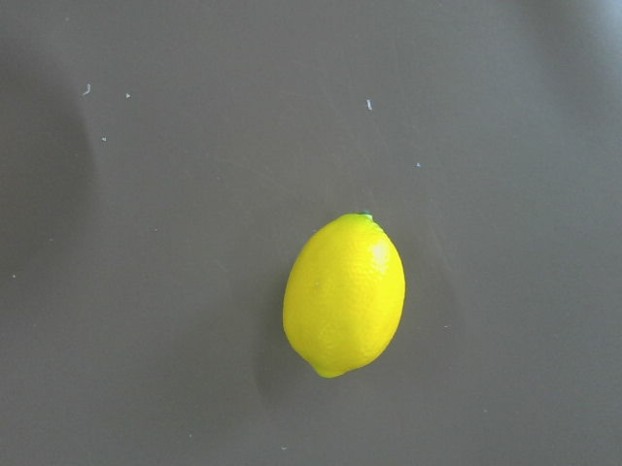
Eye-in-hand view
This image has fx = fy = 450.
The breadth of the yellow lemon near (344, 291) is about 3 inches.
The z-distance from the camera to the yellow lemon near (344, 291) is 9 inches.
